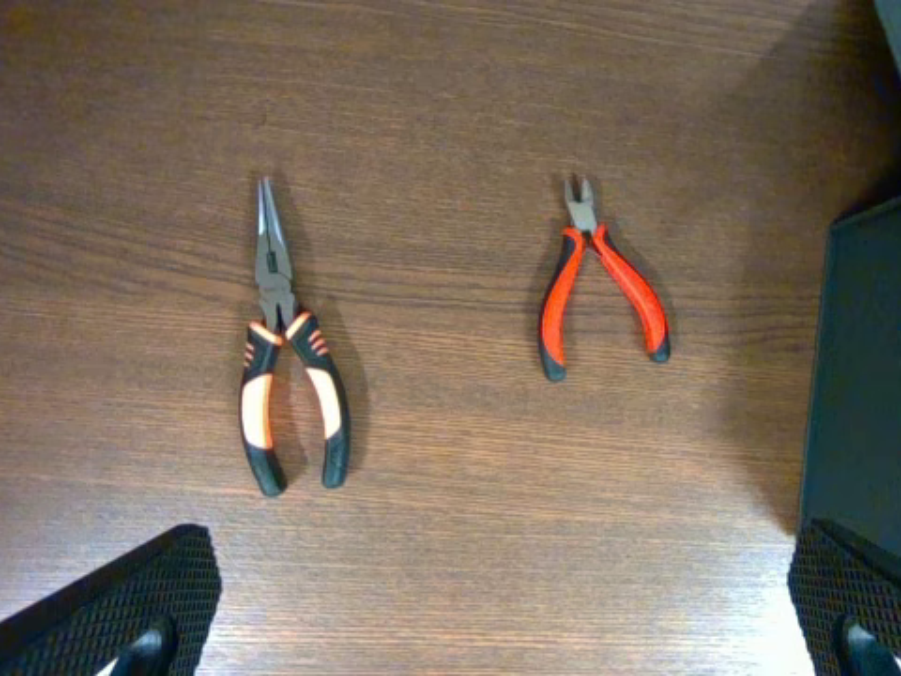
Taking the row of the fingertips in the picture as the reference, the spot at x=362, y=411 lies above it.
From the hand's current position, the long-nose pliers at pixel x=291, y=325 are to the left.
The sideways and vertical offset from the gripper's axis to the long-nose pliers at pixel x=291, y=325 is 11.1 cm left and 5.9 cm down.
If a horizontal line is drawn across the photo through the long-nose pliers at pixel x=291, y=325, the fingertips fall below it.
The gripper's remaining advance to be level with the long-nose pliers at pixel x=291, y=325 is 21.3 cm.
